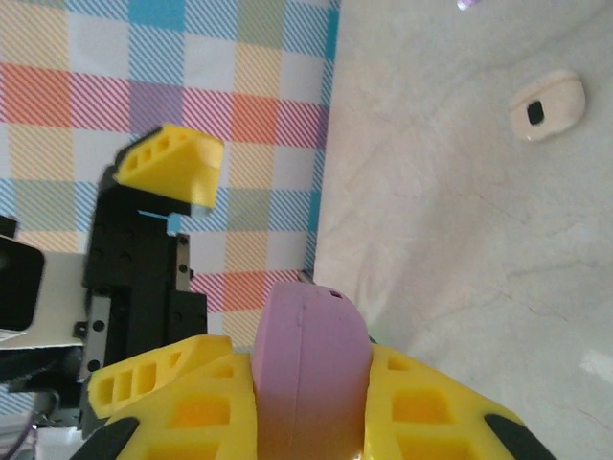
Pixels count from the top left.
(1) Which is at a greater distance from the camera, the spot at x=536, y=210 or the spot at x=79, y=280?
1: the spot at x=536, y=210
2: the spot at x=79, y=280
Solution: 1
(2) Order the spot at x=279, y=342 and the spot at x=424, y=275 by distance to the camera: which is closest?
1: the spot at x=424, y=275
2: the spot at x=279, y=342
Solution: 2
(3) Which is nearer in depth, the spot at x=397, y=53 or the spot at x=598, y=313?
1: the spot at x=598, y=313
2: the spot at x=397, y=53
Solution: 1
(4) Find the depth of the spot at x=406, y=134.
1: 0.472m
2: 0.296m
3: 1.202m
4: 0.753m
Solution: 1
